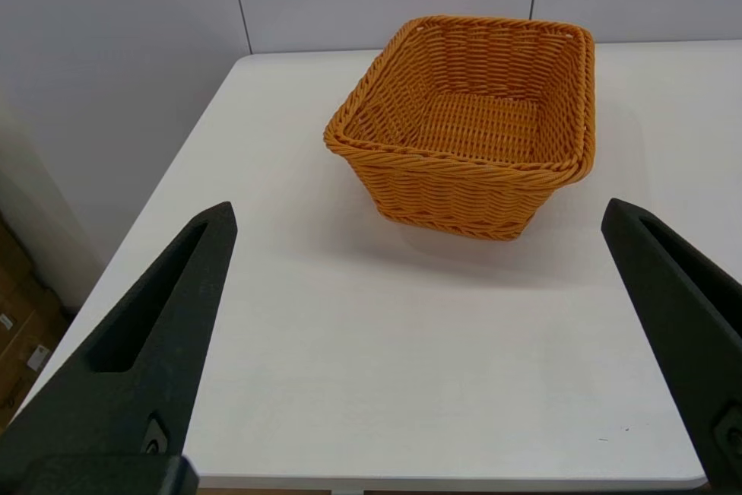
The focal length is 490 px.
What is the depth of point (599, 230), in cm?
40.4
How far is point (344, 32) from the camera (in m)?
0.68
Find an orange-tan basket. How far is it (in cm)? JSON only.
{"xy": [467, 127], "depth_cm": 52.0}
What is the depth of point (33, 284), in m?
1.13
